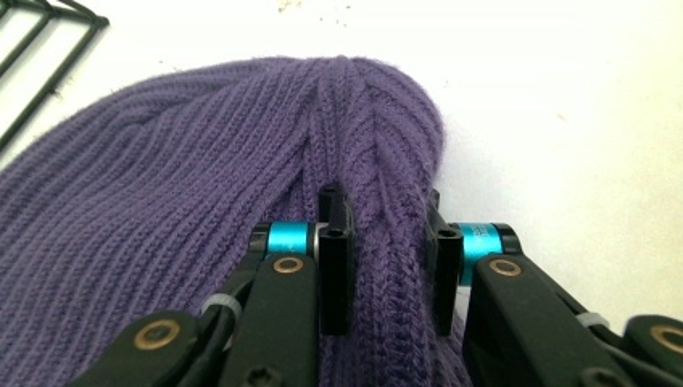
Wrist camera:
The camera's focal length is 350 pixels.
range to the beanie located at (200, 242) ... 88mm
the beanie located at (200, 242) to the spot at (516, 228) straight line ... 99mm
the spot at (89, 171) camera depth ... 100mm
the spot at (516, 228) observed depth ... 118mm
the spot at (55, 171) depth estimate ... 99mm
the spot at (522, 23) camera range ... 150mm
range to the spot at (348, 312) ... 77mm
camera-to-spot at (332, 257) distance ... 75mm
